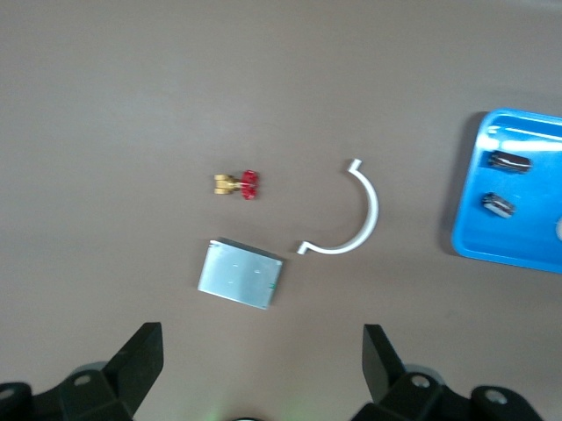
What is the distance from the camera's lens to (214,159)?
62.0 centimetres

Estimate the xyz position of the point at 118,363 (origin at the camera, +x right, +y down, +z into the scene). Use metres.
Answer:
(-0.057, 0.052, 0.116)

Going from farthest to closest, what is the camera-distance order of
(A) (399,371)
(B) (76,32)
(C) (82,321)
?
(C) (82,321), (B) (76,32), (A) (399,371)

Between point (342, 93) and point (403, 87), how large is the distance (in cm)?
10.8

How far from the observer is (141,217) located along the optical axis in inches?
25.18

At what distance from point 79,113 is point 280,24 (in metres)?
0.392

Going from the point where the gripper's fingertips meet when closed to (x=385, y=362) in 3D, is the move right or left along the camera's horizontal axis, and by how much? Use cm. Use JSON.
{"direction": "right", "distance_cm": 4.5}

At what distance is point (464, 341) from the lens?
667mm

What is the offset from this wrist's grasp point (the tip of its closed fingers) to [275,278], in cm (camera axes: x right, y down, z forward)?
(-0.5, 5.3, 44.9)

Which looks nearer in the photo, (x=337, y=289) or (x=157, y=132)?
(x=157, y=132)

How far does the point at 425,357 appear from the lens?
0.674 meters

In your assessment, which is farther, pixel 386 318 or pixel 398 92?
pixel 386 318

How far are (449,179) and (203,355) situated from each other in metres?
0.583

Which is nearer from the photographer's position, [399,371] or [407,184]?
[399,371]

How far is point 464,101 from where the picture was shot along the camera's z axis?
594 millimetres

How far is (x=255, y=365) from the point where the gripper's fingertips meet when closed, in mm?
574

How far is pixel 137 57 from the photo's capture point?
594 mm

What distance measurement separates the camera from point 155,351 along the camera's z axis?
0.474 ft

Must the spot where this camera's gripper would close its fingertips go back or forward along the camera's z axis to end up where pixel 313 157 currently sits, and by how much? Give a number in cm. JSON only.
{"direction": "forward", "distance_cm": 45.2}

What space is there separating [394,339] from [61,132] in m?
0.743

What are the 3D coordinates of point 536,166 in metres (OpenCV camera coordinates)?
(0.455, -0.087, 0.608)

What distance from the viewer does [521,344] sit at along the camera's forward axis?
0.666 metres

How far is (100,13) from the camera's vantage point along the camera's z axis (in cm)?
58.3

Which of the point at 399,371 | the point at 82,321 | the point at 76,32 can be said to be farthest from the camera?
the point at 82,321

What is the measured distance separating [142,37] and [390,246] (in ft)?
1.906

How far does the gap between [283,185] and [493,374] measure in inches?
22.39

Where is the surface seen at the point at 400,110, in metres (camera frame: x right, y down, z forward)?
(0.207, -0.183, 0.599)
